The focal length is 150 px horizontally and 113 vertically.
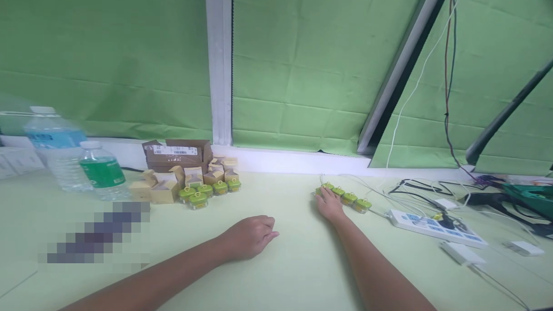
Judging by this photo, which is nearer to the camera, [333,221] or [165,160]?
[333,221]

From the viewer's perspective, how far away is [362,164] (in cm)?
80.9

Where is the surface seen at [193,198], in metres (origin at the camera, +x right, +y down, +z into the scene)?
(-0.243, 0.170, 0.443)

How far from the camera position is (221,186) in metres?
0.518

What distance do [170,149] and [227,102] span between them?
33.8 cm

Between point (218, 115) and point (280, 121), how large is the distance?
286 mm

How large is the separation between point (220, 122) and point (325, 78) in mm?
528

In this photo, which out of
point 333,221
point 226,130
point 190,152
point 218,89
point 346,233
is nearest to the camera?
point 346,233

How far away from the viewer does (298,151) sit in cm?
75.4

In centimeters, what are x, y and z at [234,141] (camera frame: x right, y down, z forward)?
(-21.3, -9.7, 74.8)

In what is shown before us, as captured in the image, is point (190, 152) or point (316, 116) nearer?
point (190, 152)

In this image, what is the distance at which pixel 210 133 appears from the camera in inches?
30.14

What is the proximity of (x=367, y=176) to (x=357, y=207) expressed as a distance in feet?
1.253

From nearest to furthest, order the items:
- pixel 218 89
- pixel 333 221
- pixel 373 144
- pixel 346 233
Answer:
pixel 346 233 → pixel 333 221 → pixel 218 89 → pixel 373 144

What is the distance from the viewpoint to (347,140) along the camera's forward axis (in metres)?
0.849

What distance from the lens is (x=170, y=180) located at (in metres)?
0.466

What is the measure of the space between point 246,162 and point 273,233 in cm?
46.1

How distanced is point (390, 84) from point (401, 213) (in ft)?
2.406

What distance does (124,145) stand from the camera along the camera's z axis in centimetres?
67.2

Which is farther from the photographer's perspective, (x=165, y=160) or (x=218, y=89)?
(x=218, y=89)

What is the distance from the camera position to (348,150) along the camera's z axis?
0.865 metres

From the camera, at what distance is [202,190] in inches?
19.45

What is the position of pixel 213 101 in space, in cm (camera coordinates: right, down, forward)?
(-26.9, -30.2, 63.6)
